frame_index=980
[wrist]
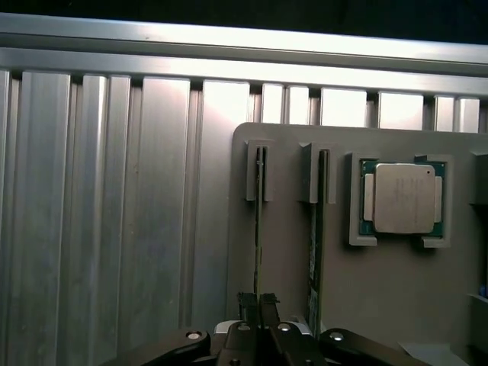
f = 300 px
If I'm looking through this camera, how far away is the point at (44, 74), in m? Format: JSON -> {"answer_m": 0.193}
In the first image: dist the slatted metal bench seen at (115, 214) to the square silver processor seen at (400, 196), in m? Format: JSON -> {"answer_m": 0.183}
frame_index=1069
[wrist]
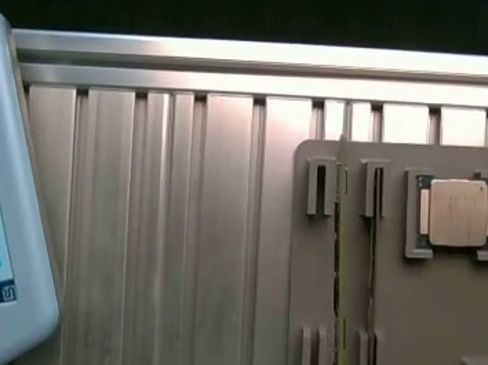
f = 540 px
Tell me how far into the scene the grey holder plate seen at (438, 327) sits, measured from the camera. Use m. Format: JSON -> {"answer_m": 0.347}
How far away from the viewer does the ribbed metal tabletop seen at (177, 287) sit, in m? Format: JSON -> {"answer_m": 0.368}
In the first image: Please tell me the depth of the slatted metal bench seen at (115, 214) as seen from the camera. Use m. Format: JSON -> {"answer_m": 0.196}
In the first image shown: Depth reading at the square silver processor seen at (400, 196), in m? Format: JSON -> {"answer_m": 0.186}
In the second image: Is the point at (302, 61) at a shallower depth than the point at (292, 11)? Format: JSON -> {"answer": true}
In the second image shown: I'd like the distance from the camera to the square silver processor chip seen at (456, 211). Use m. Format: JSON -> {"answer_m": 0.338}
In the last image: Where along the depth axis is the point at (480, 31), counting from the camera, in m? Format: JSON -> {"answer_m": 1.170}
